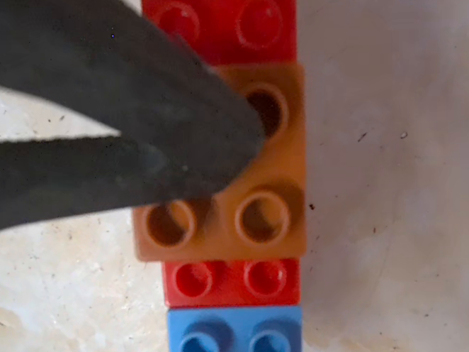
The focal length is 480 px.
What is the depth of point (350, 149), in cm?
17.7
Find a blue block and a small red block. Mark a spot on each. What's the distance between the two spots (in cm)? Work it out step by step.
Blue block: at (235, 348), depth ~ 10.9 cm
Small red block: at (198, 282), depth ~ 10.6 cm
Gap in the image plane ~ 1.6 cm
Depth gap = 10.9 - 10.6 = 0.3 cm
Total distance = sqrt(gap in the image plane**2 + depth gap**2) = sqrt(1.6**2 + 0.3**2) = 1.6 cm
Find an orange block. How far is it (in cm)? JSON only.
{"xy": [244, 223], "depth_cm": 8.9}
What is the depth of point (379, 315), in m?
0.191
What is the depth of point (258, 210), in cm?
8.8
